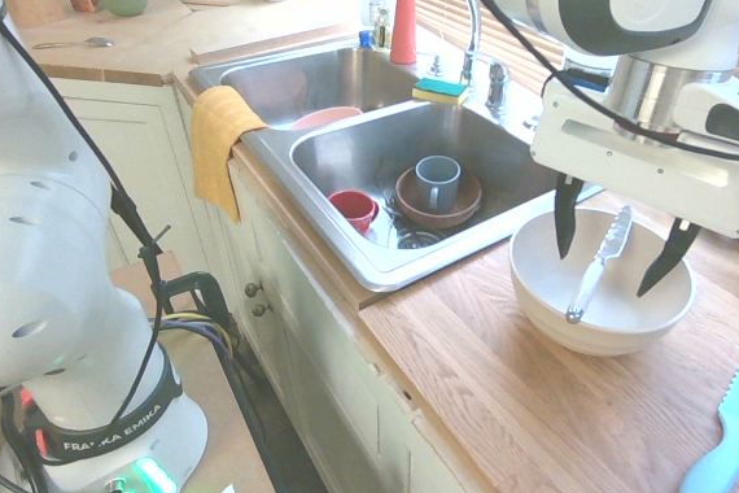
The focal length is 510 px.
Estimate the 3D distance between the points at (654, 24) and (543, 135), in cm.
17.4
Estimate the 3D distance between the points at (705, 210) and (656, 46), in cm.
15.1
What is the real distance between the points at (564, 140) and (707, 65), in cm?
13.5
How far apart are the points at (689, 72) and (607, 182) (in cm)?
12.3
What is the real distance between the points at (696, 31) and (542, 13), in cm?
11.0
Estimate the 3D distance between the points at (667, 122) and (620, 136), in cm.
5.4
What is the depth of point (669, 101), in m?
0.384
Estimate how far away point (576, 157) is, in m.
0.475
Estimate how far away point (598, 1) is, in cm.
31.6
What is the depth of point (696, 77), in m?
0.372
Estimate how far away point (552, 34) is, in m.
0.359
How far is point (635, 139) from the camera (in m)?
0.436
